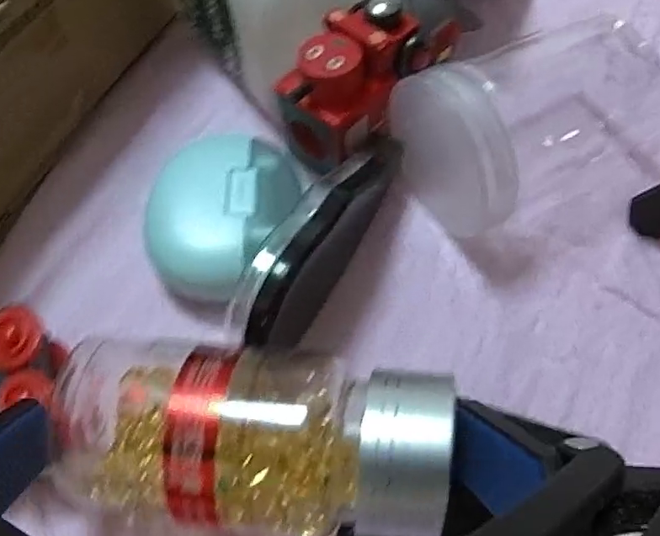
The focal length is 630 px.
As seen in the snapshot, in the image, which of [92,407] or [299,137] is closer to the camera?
[92,407]

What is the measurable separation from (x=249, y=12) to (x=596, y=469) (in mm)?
164

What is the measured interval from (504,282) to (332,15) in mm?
100

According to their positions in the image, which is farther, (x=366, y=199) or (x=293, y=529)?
(x=366, y=199)

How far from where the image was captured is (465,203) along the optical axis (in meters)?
0.184

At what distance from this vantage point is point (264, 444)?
0.122 m

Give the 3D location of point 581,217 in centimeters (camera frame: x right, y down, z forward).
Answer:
(8.9, -1.7, 20.7)

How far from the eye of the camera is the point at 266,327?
15.7cm

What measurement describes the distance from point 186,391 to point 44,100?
0.132 m

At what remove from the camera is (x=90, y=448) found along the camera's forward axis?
125 mm

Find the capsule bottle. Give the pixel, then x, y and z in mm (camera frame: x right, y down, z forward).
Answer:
(236, 446), at (-18, 36, 122)

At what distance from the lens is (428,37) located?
0.734 feet

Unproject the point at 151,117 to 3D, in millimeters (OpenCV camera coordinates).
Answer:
(-69, -59, 232)

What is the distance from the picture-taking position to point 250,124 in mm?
229

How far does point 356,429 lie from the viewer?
0.125 m

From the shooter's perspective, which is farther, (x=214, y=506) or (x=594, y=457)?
(x=214, y=506)

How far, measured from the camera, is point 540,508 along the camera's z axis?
78 millimetres

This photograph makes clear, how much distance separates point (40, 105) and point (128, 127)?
39 millimetres
